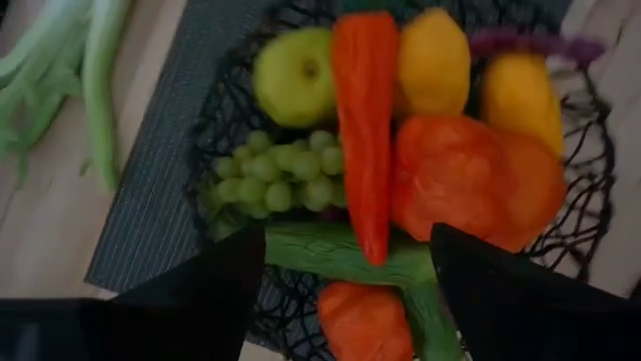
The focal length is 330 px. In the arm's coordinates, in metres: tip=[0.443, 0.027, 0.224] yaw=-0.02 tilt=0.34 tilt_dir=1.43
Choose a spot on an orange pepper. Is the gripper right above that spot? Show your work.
Orange pepper: at (362, 311)
Where the gripper would land: (332, 211)
Gap right in the picture ≈ 0.019 m
Gap up in the picture ≈ -0.066 m
Picture right, in the arm's axes = (cos(yaw), sin(yaw)) = (cos(-0.02), sin(-0.02)) = (1.000, -0.020)
Picture up, in the arm's axes = (-sin(yaw), cos(yaw)) = (0.020, 1.000)
Move = gap right × picture right + gap up × picture up = 0.019 × (1.000, -0.020) + (-0.066) × (0.020, 1.000) = (0.018, -0.066) m
Goal = tip + move = (0.443, 0.027) + (0.018, -0.066) = (0.461, -0.039) m
Length of the move = √(0.018² + (-0.066)²) = 0.068 m
Lined up (within 0.02 m)? 0.068 ≥ 0.02, so no
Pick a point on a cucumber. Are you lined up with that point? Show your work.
Cucumber: at (310, 247)
Where the gripper would land: (332, 211)
Gap right in the picture ≈ -0.013 m
Gap up in the picture ≈ -0.026 m
Picture right, in the arm's axes = (cos(yaw), sin(yaw)) = (cos(-0.02), sin(-0.02)) = (1.000, -0.020)
Picture up, in the arm's axes = (-sin(yaw), cos(yaw)) = (0.020, 1.000)
Move = gap right × picture right + gap up × picture up = -0.013 × (1.000, -0.020) + (-0.026) × (0.020, 1.000) = (-0.014, -0.026) m
Goal = tip + move = (0.443, 0.027) + (-0.014, -0.026) = (0.429, 0.001) m
Length of the move = √((-0.014)² + (-0.026)²) = 0.030 m
Lined up (within 0.02 m)? 0.030 ≥ 0.02, so no
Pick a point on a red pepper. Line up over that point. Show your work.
Red pepper: at (366, 31)
Where the gripper would land: (332, 211)
Gap right in the picture ≈ 0.020 m
Gap up in the picture ≈ 0.108 m
Picture right, in the arm's axes = (cos(yaw), sin(yaw)) = (cos(-0.02), sin(-0.02)) = (1.000, -0.020)
Picture up, in the arm's axes = (-sin(yaw), cos(yaw)) = (0.020, 1.000)
Move = gap right × picture right + gap up × picture up = 0.020 × (1.000, -0.020) + 0.108 × (0.020, 1.000) = (0.022, 0.108) m
Goal = tip + move = (0.443, 0.027) + (0.022, 0.108) = (0.465, 0.135) m
Length of the move = √(0.022² + 0.108²) = 0.110 m
Lined up before the move (within 0.02 m)? 0.110 ≥ 0.02, so no
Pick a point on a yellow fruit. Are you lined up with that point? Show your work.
Yellow fruit: at (519, 99)
Where the gripper would land: (332, 211)
Gap right in the picture ≈ 0.130 m
Gap up in the picture ≈ 0.076 m
Picture right, in the arm's axes = (cos(yaw), sin(yaw)) = (cos(-0.02), sin(-0.02)) = (1.000, -0.020)
Picture up, in the arm's axes = (-sin(yaw), cos(yaw)) = (0.020, 1.000)
Move = gap right × picture right + gap up × picture up = 0.130 × (1.000, -0.020) + 0.076 × (0.020, 1.000) = (0.132, 0.073) m
Goal = tip + move = (0.443, 0.027) + (0.132, 0.073) = (0.575, 0.100) m
Length of the move = √(0.132² + 0.073²) = 0.151 m
Lined up (within 0.02 m)? 0.151 ≥ 0.02, so no
